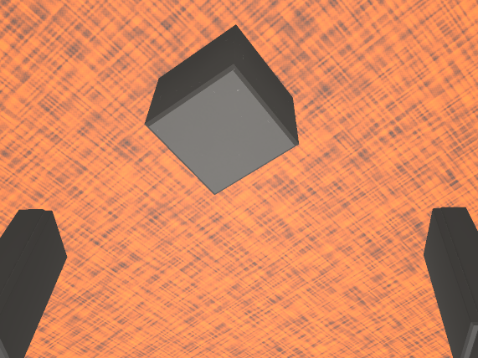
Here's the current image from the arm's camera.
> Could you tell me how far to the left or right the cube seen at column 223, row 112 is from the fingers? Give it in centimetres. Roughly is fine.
left by 1 centimetre
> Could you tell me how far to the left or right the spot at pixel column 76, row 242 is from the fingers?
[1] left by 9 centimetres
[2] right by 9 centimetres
1
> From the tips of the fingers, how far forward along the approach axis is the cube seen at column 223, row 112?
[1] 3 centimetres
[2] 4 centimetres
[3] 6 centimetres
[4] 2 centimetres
3
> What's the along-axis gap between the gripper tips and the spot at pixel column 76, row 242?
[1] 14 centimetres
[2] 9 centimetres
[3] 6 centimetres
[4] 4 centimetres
2
